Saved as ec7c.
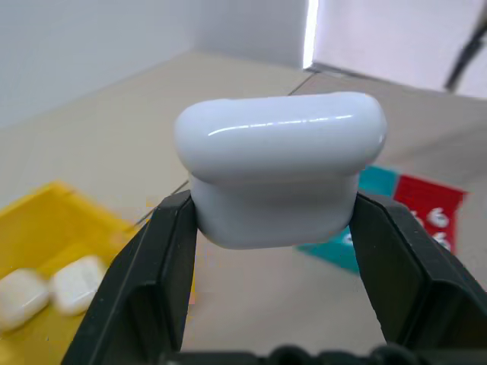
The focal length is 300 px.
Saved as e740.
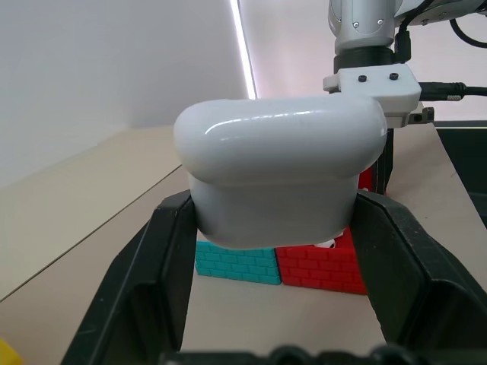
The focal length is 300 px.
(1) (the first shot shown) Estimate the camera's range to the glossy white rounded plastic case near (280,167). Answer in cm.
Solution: 7.3 cm
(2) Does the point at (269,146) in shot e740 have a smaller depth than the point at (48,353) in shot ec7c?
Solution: Yes
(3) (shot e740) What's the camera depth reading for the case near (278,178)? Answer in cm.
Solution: 7.6 cm
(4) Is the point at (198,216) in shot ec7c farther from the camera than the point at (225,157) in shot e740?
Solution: Yes
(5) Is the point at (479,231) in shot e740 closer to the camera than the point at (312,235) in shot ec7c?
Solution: No
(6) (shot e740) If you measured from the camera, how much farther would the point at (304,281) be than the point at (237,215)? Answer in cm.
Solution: 11.9 cm
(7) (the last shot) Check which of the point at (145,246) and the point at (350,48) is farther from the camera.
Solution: The point at (350,48)
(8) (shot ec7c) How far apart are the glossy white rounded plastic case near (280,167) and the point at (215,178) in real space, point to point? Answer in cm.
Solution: 1.7 cm
